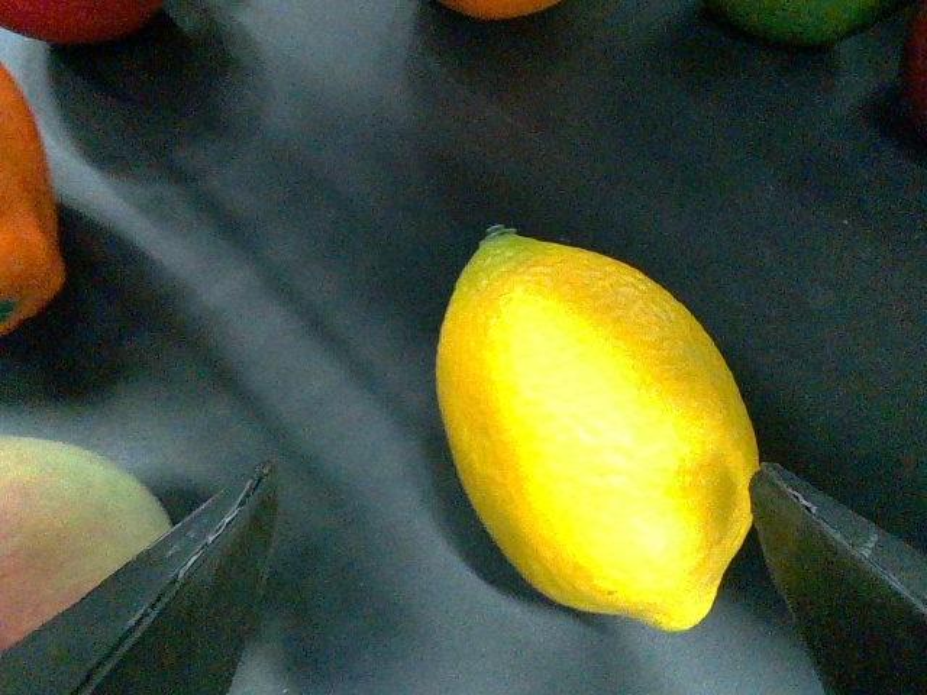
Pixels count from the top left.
<question>If a robot used the lemon's position as its estimate of where the black shelf tier is, which way would that estimate be off in the image, left or right?</question>
<answer>right</answer>
<question>To make the pale fruit near [58, 537]'s bounding box enclose the lemon as well, do you extend it on the right or left side?</question>
<answer>right</answer>
<question>A sideways reach starts at the black shelf tier and ends at the pale fruit near [58, 537]. Which image direction is that, left or right?</question>
<answer>left</answer>
<question>With depth measured from the camera, does `depth(the black shelf tier) > depth(the lemon)` hold?</question>
<answer>yes</answer>
<question>Of the black shelf tier and the pale fruit near [58, 537], is the pale fruit near [58, 537] the one that isn't nearer the camera?</question>
<answer>no</answer>
